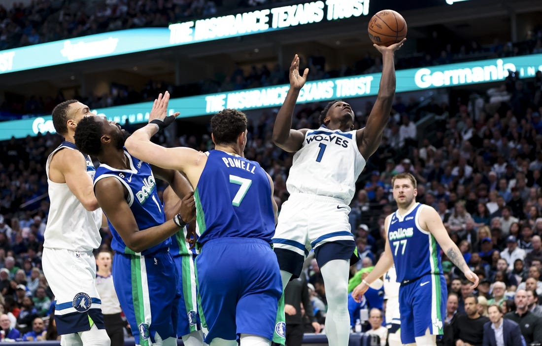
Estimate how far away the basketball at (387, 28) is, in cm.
559.8
